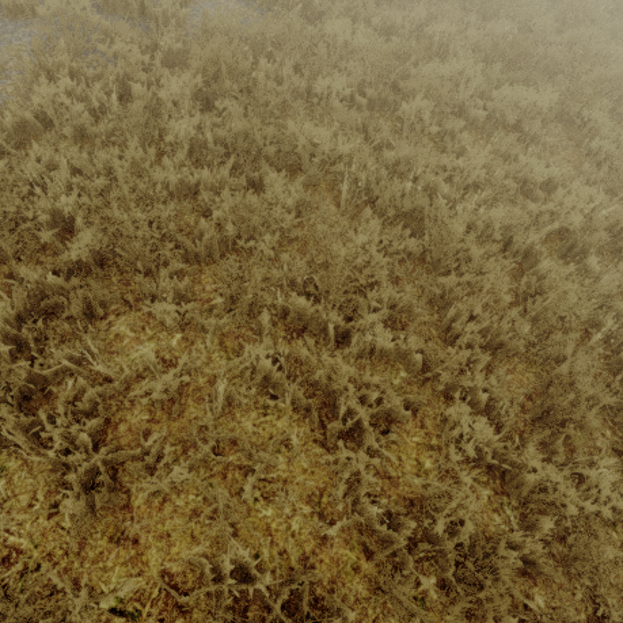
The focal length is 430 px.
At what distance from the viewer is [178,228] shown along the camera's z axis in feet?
13.0

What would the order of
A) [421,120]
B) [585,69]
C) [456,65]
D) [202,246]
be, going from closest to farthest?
[202,246], [421,120], [456,65], [585,69]

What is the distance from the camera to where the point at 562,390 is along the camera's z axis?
3570 mm

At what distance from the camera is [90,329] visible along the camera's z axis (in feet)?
10.4

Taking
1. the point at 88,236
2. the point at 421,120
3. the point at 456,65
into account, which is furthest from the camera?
the point at 456,65

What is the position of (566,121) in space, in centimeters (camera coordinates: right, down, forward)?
(357, -267, 608)

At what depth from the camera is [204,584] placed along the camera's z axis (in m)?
2.64

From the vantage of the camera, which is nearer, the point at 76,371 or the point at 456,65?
the point at 76,371

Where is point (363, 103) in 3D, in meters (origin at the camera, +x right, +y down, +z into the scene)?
(0.62, -2.53, 5.19)

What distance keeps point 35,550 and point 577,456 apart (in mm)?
3687

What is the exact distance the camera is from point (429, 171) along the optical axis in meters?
4.68

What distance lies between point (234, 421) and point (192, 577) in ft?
3.15

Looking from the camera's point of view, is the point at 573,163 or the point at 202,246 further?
the point at 573,163

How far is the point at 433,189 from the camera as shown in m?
4.51

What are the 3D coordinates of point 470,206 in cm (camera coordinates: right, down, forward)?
(157, -104, 431)

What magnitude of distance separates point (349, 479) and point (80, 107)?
4154 millimetres

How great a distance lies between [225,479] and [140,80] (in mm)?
4201

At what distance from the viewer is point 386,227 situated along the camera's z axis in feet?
13.4

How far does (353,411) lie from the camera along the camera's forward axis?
3.11 m

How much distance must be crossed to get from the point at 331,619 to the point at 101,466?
152 centimetres

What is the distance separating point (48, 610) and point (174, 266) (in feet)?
7.39

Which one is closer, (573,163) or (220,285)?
(220,285)

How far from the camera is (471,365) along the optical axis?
3351 mm
